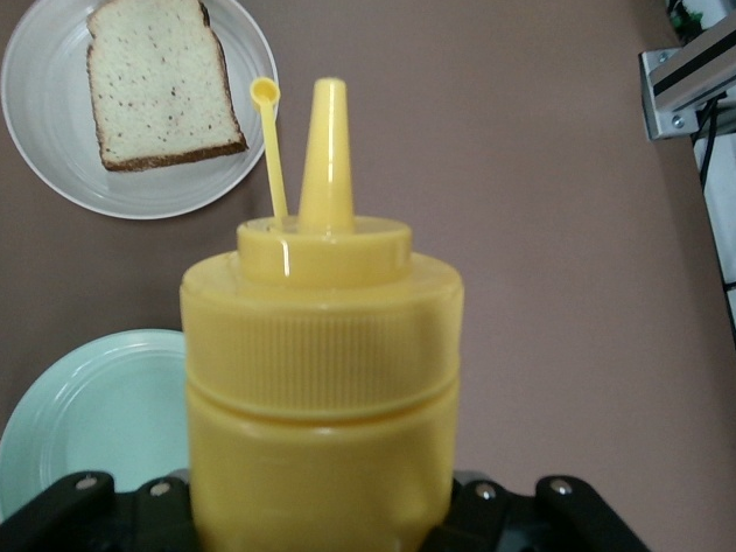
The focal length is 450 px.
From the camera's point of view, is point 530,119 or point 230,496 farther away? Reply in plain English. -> I'd go with point 530,119.
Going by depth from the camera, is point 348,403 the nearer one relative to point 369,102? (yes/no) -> Yes.
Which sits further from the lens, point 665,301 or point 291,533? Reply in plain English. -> It's point 665,301.
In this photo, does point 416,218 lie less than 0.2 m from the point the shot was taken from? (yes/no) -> No.
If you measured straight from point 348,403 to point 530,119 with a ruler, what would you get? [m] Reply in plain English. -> About 0.390 m apart.
